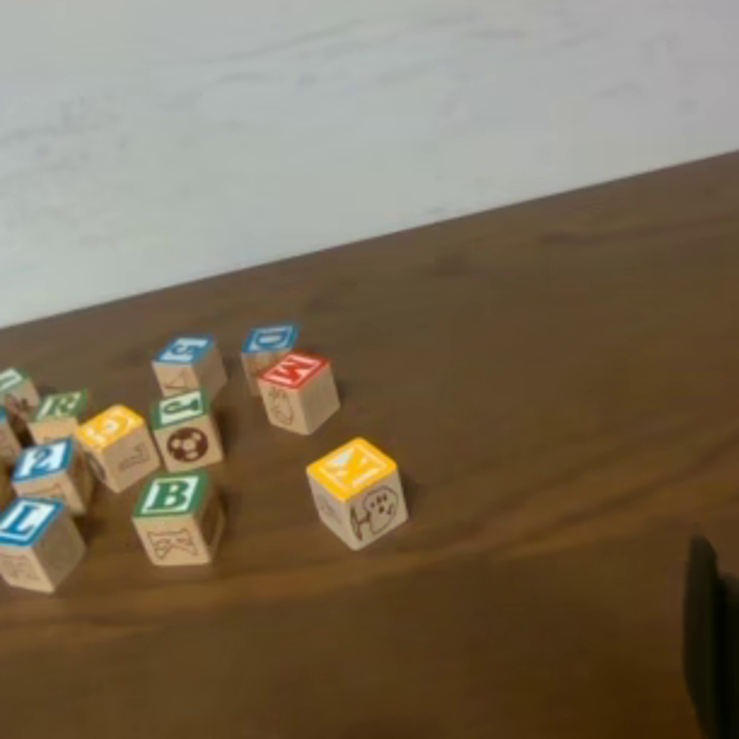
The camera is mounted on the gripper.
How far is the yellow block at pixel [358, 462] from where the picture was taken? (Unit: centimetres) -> Maybe 33.3cm.
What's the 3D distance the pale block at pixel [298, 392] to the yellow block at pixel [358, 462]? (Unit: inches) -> It comes to 3.0in.
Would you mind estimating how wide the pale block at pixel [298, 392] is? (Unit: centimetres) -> Roughly 3.7cm.
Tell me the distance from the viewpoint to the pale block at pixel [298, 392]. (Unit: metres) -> About 0.401m.
